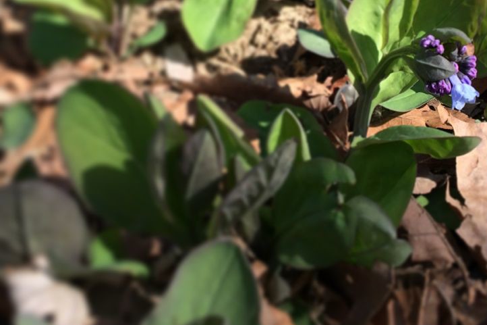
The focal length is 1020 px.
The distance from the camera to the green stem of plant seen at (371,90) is 52.8 cm.
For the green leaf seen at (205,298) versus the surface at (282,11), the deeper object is the surface at (282,11).
